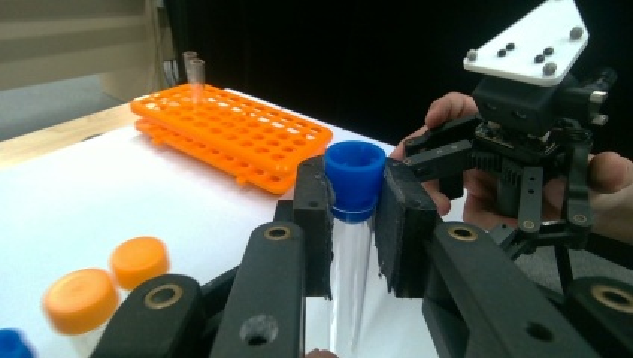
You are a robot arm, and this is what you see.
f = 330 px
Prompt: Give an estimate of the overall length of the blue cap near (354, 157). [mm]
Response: 27 mm.

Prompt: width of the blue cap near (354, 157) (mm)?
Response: 15 mm.

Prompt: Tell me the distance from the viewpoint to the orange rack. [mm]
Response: 381 mm.

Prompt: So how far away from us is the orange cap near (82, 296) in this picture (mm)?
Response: 112 mm.

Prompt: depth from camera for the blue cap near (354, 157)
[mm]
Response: 109 mm.

